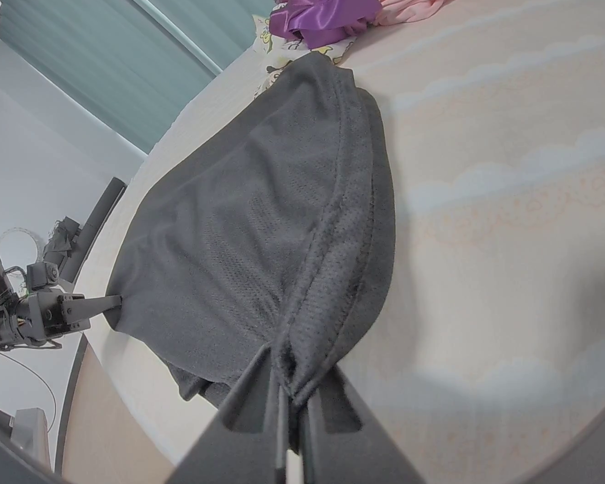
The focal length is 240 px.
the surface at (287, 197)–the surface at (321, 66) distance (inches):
4
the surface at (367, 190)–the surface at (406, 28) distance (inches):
9
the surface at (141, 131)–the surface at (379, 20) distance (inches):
107
